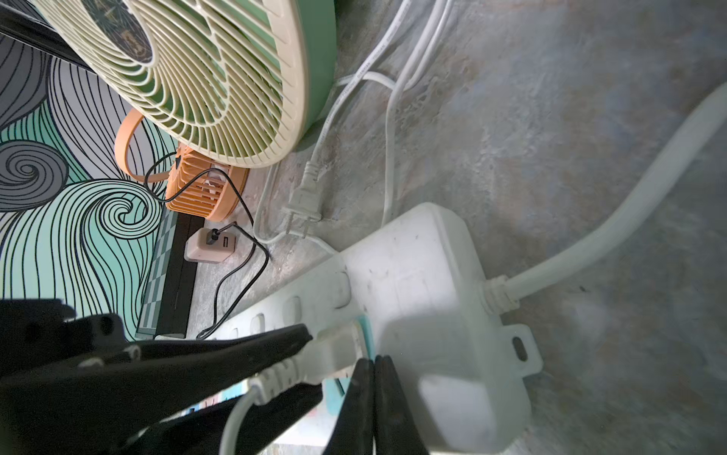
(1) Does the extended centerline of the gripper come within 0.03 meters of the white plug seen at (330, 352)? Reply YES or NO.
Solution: YES
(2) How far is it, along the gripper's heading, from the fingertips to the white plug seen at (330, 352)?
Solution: approximately 0.011 meters
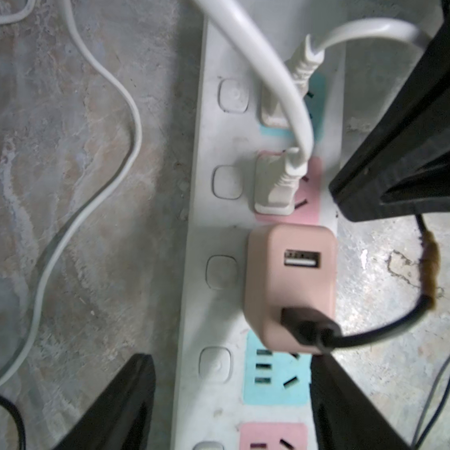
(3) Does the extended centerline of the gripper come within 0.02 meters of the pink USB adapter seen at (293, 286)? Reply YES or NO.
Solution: NO
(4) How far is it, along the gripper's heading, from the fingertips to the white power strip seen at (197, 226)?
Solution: approximately 0.054 meters
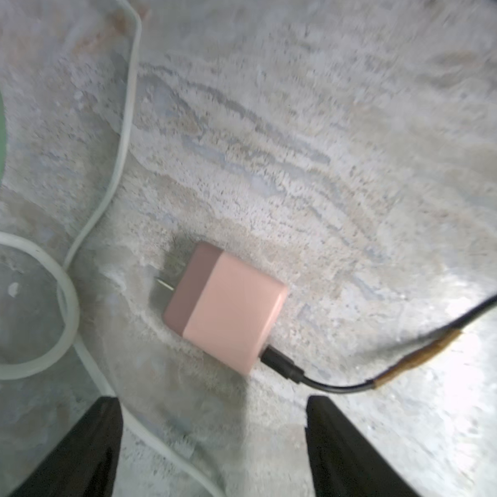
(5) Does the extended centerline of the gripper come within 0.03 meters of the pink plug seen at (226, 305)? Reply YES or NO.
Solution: YES
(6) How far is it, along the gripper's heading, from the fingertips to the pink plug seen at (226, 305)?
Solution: approximately 0.039 meters
